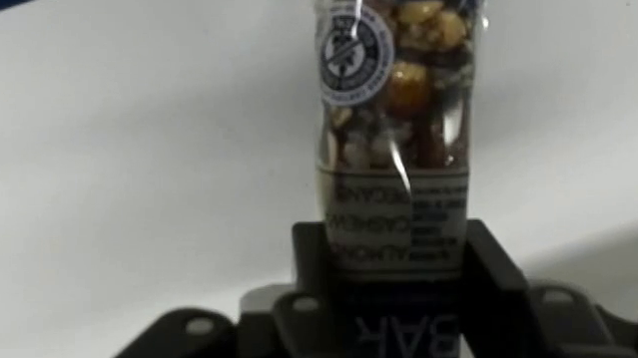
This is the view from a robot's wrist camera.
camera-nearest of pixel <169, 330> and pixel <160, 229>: pixel <169, 330>
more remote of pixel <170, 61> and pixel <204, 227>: pixel <204, 227>
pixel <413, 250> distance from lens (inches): 5.9
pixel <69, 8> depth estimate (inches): 6.7
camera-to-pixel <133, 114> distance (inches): 8.0
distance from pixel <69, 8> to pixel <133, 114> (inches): 1.6
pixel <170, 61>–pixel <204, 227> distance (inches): 3.1
